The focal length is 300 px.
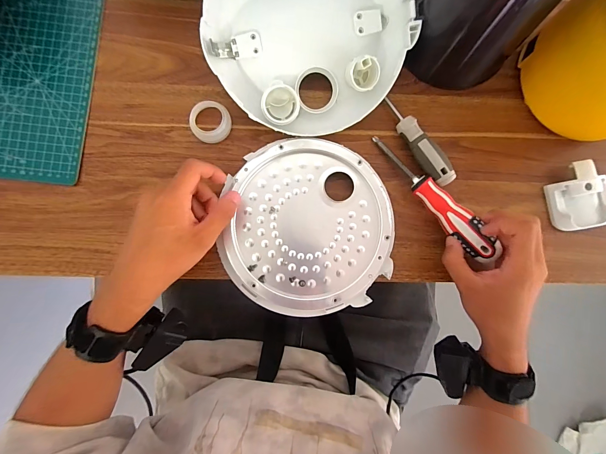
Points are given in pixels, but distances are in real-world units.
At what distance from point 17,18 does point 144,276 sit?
35.7 centimetres

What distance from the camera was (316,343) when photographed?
0.466 metres

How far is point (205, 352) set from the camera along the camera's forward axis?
1.464 feet

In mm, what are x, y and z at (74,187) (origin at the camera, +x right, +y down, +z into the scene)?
(-260, -44, 345)

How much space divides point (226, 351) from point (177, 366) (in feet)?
0.229

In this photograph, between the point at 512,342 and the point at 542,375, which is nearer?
the point at 512,342

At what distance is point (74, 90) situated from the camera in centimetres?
34.7

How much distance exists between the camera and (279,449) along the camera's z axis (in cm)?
30.1

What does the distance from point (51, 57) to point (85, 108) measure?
2.74 inches

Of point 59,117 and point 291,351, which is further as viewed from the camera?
point 291,351

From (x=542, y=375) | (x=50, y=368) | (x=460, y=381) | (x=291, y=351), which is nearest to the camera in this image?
(x=50, y=368)

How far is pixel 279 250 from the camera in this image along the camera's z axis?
336 mm

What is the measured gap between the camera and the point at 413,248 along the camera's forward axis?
13.88 inches

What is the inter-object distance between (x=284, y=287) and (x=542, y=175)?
13.32 inches

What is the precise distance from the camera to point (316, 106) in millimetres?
355

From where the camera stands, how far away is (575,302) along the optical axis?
113.3 cm

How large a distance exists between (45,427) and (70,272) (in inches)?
5.82

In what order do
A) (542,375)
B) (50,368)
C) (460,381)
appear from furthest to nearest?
(542,375)
(460,381)
(50,368)

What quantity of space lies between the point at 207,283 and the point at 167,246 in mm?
253

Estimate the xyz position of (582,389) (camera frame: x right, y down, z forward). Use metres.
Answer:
(1.036, 0.602, 1.124)

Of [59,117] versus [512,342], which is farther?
[59,117]

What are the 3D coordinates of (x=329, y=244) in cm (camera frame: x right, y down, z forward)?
(3.0, 1.9, 33.8)

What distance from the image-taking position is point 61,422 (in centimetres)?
28.0
